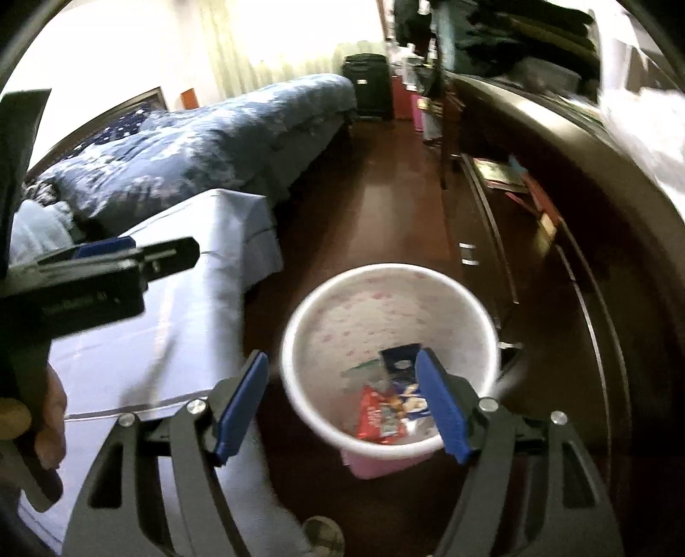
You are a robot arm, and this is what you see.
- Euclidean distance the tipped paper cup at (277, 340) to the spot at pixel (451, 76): no tipped paper cup in view
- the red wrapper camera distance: 13.6 in
